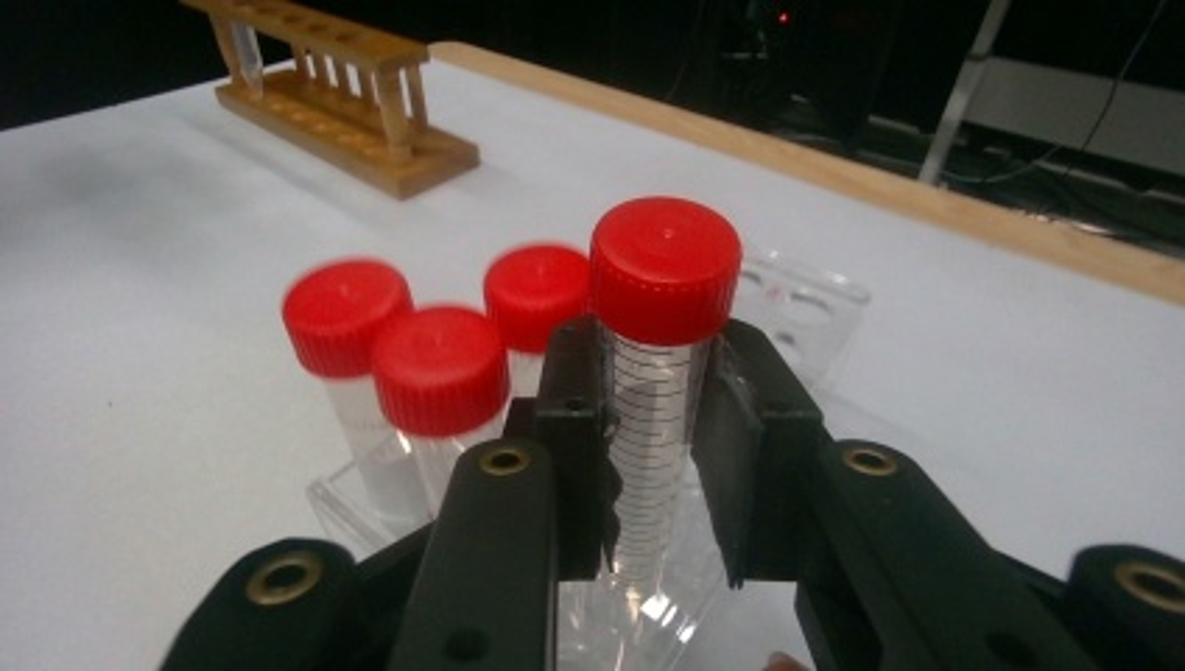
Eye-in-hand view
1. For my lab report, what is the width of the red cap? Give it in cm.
1.7 centimetres
